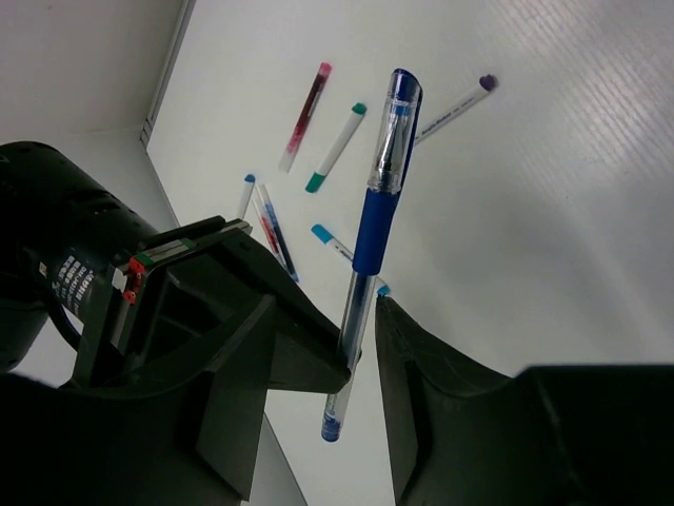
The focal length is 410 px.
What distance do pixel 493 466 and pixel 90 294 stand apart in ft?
0.621

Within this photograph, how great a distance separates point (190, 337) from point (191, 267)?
32 millimetres

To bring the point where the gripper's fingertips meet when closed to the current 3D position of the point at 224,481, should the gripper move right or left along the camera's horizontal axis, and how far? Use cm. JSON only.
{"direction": "left", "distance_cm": 1.8}

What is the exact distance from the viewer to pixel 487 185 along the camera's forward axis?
1.107ft

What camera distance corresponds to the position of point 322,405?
1.895 feet

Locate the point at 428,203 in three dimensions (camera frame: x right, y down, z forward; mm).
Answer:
(81, -46, 382)

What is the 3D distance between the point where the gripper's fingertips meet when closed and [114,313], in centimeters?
9.0

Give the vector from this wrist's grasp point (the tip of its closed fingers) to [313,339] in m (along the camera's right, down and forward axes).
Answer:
(-0.004, 0.016, 0.017)

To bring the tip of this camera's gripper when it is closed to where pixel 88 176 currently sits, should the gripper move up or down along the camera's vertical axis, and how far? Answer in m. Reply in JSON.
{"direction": "up", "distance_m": 0.060}

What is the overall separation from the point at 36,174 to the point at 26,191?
0.011 meters

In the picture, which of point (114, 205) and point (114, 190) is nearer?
point (114, 205)

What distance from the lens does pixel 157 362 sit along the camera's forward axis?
3.43 inches

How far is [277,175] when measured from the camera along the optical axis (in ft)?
1.749

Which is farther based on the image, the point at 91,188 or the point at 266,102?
the point at 266,102

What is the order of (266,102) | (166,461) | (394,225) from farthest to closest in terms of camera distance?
1. (266,102)
2. (394,225)
3. (166,461)

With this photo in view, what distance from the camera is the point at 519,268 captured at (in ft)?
1.096

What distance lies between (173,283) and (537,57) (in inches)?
11.23

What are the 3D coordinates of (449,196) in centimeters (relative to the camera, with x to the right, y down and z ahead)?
(9.5, -5.0, 36.4)

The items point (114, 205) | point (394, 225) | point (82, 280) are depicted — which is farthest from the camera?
point (394, 225)

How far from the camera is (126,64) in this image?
0.735 m

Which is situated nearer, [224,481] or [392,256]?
[224,481]

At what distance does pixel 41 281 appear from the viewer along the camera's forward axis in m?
0.200

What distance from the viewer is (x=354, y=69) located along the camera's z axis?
16.05 inches

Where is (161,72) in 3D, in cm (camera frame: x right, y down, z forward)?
(-33.4, -33.7, 76.2)

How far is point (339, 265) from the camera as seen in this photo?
488 mm

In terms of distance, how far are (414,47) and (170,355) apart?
0.347m

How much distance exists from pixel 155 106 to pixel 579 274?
0.779m
